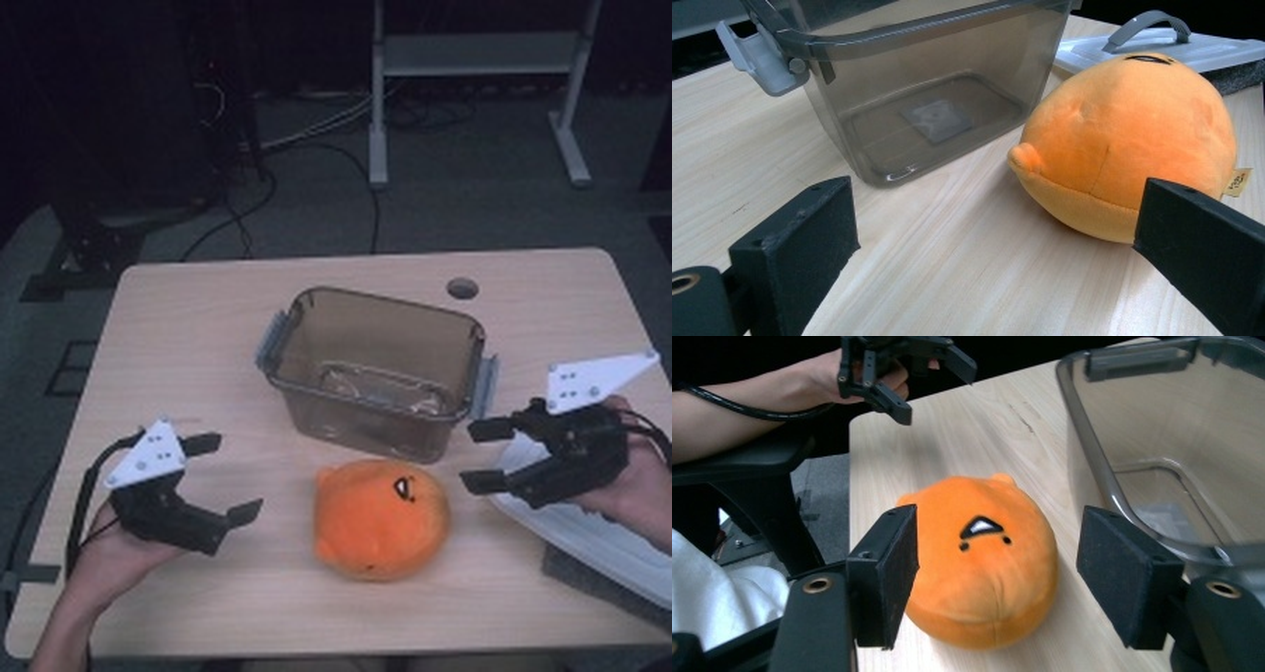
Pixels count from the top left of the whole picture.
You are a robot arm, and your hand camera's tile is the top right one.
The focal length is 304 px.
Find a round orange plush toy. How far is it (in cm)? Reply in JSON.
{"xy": [1125, 140], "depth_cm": 15.6}
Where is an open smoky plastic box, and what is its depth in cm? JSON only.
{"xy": [917, 91], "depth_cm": 20.0}
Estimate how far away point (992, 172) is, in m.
0.26
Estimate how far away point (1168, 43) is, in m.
0.38
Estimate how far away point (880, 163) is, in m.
0.23
